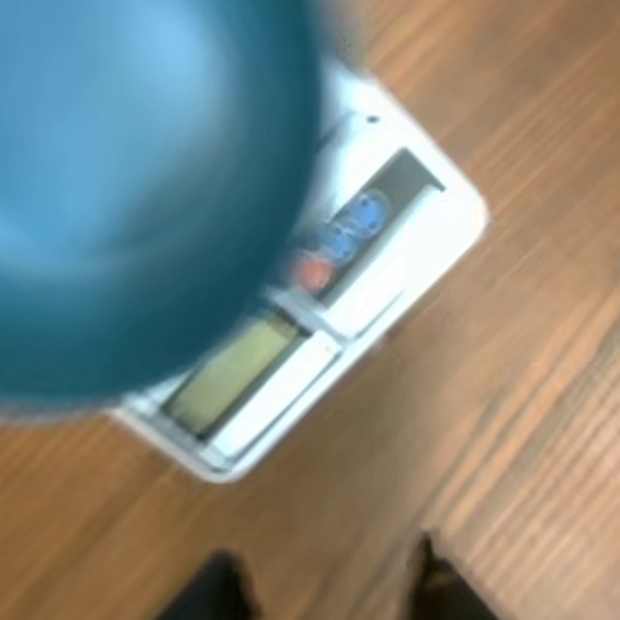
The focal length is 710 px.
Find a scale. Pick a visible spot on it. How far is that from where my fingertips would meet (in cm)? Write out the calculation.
Where the fingertips would meet: at (331, 587), depth ≈ 9.5 cm
Scale: at (391, 228), depth ≈ 26.7 cm
Forward = object depth - fingertip depth = 26.7 - 9.5 = 17.2 cm
Right of the fingertips ≈ 2.1 cm
Down from the fingertips ≈ -7.5 cm
Total distance = √(forward² + right² + down²) = √(17.2² + 2.1² + (-7.5)²) = 18.9 cm
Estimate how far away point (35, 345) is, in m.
0.214
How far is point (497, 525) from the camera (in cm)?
31.6
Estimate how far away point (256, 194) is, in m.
0.233
